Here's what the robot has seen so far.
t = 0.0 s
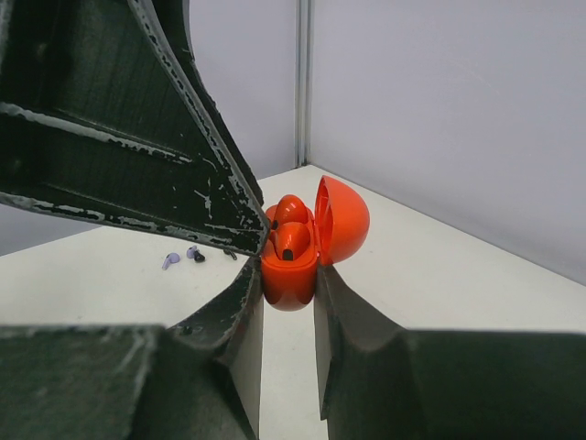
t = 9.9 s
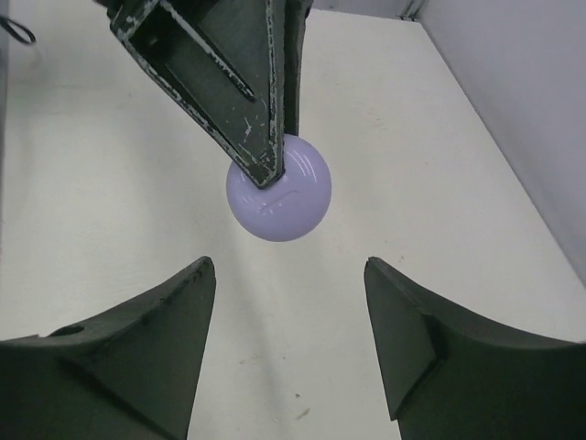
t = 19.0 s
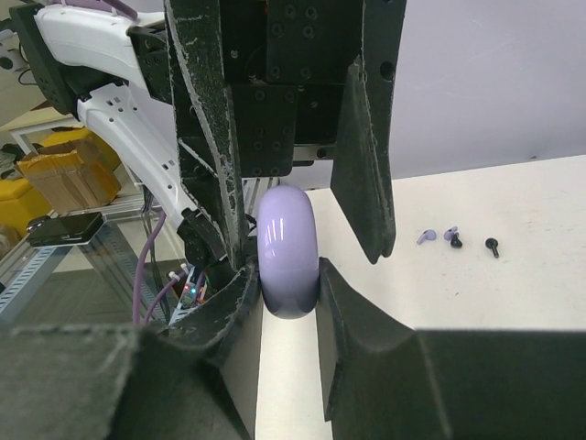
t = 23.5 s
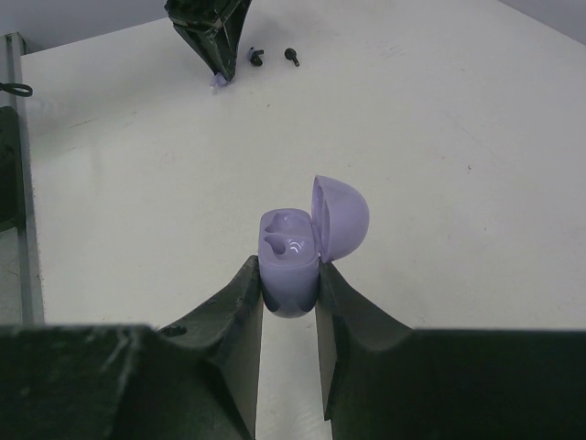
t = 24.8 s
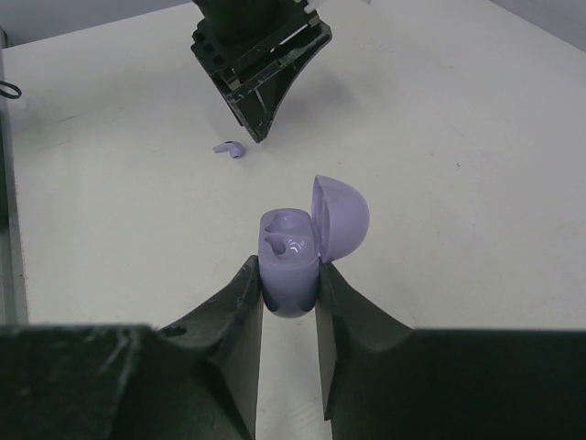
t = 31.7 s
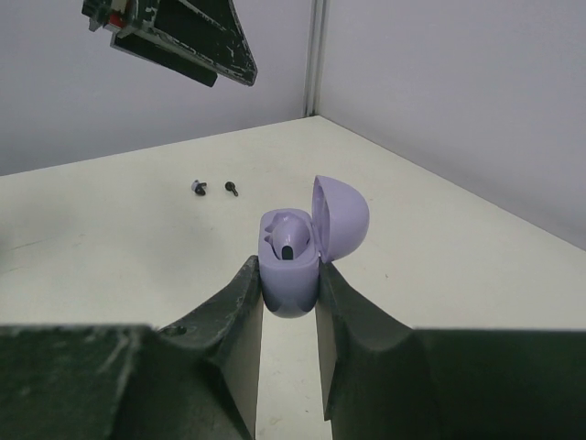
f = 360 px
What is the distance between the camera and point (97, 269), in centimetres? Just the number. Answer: 40
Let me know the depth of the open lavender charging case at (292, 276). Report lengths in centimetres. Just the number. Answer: 11
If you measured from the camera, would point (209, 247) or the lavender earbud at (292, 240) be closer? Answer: lavender earbud at (292, 240)
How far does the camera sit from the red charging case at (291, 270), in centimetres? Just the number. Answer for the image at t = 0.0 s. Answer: 12
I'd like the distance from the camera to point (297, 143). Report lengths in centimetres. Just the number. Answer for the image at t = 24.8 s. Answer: 38
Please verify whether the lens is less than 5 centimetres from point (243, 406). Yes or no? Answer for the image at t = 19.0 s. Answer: no
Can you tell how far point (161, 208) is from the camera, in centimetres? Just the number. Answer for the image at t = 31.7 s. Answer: 51
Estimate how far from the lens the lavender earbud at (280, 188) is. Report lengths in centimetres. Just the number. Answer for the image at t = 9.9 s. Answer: 16
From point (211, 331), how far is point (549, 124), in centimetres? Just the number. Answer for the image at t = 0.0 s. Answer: 59
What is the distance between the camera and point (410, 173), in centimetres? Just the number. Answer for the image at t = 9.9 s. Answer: 51
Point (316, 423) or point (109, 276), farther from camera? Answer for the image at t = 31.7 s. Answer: point (109, 276)
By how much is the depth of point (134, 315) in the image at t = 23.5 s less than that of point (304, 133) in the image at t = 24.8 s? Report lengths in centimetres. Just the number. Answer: 11
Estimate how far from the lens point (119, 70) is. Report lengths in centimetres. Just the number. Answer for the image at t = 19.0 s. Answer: 34
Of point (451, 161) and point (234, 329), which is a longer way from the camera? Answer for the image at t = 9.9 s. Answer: point (451, 161)
